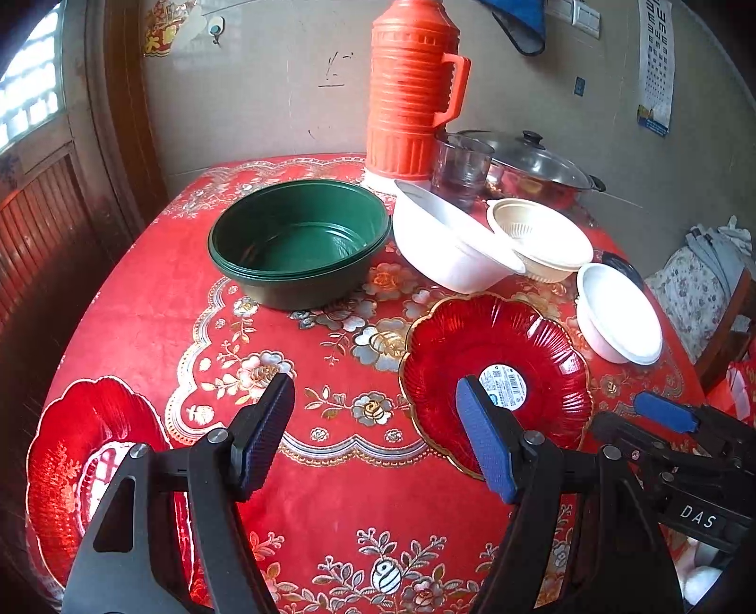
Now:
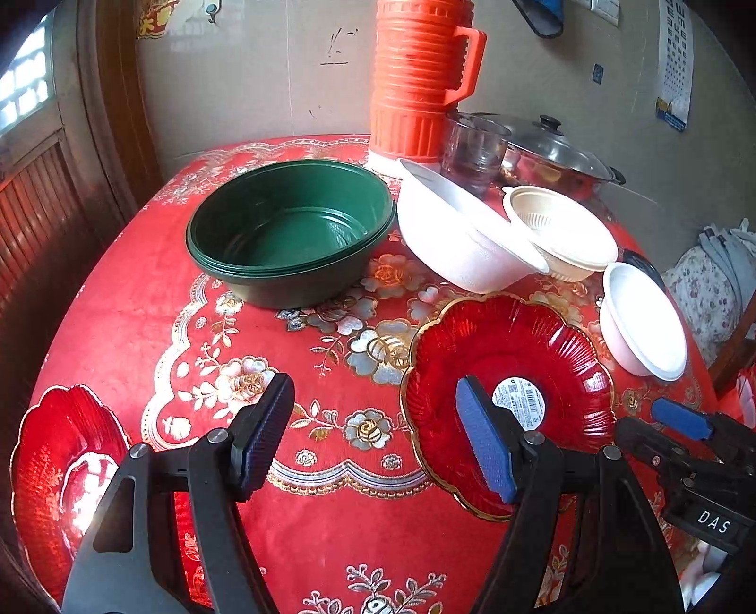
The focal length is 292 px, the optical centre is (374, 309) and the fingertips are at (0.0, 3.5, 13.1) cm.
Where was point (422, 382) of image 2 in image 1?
[418, 368]
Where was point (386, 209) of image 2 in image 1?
[382, 224]
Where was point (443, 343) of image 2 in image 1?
[435, 336]
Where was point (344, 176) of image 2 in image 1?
[344, 195]
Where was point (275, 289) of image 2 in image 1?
[287, 293]
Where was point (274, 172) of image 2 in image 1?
[279, 191]
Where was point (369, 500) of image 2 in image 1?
[375, 469]
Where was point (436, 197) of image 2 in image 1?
[426, 213]
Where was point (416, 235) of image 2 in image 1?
[409, 246]
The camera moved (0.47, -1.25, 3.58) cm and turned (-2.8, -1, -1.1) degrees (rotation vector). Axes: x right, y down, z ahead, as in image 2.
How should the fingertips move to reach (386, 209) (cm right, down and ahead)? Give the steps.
Match in image 1: (382, 224)
Lens distortion: small
Without the rotation = (382, 224) rotated by (2.8, 1, 1.1) degrees = (389, 208)
Parallax in x = 389 - 386 = 3 px, too small to triangulate
Depth ≈ 21.4 cm
Right of the camera ≈ 0.9 cm
Down from the camera ≈ -7.6 cm
From the fingertips = (right, down, depth) - fingertips = (0.9, -7.6, 21.4) - (0.0, 3.5, 13.1) = (0.9, -11.1, 8.3) cm
Would the fingertips close on that exact spot? no
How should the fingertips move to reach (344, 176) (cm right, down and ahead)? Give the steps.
Match in image 1: (344, 195)
Lens distortion: small
Without the rotation = (344, 195) rotated by (2.8, 1, 1.1) degrees = (351, 178)
Parallax in x = 351 - 344 = 7 px, too small to triangulate
Depth ≈ 26.9 cm
Right of the camera ≈ -3.1 cm
Down from the camera ≈ -13.3 cm
From the fingertips = (right, down, depth) - fingertips = (-3.1, -13.3, 26.9) - (0.0, 3.5, 13.1) = (-3.1, -16.8, 13.8) cm
Would the fingertips close on that exact spot? no
